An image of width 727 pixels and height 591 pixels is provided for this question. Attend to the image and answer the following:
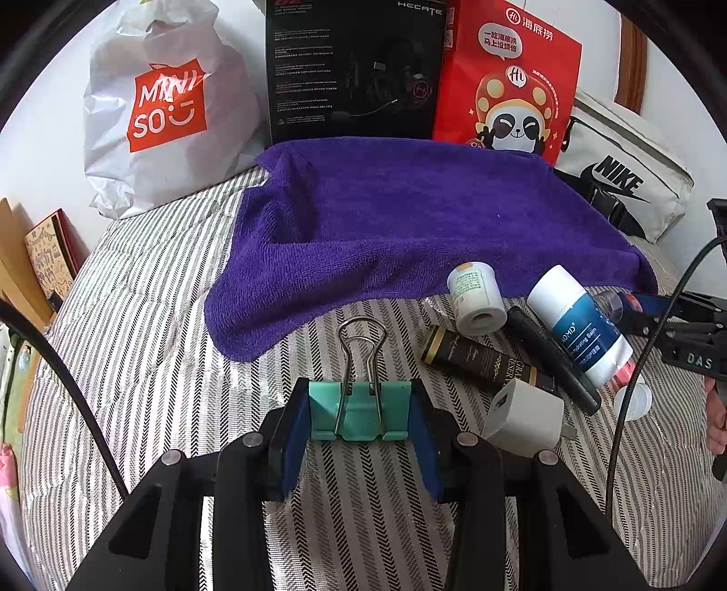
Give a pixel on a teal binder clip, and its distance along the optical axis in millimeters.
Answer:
(326, 412), 108 millimeters

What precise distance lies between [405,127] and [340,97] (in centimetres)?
9.2

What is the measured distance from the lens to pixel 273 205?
0.159 meters

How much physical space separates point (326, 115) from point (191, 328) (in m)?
0.280

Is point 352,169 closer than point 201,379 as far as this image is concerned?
No

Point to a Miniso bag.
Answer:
(168,104)

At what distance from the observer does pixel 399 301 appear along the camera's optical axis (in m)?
0.163

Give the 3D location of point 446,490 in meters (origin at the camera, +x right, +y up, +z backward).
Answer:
(0.023, -0.046, -0.060)

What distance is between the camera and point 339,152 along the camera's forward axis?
10.26 inches

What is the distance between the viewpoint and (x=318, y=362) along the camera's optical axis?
0.136m

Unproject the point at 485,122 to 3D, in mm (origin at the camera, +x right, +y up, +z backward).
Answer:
(167, 254, -275)

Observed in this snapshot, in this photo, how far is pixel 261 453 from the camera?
0.226ft

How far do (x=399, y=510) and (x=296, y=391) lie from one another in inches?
2.55

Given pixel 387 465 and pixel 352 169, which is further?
pixel 352 169

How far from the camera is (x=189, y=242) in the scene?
0.660 feet

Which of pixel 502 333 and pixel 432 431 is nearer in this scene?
pixel 432 431

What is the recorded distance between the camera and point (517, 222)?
22.6 cm

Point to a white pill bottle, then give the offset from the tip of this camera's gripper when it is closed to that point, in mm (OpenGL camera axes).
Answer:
(477, 295), offset (60, 45, -2)

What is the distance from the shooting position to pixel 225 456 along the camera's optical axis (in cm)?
6.4

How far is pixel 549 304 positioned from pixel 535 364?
0.035 m
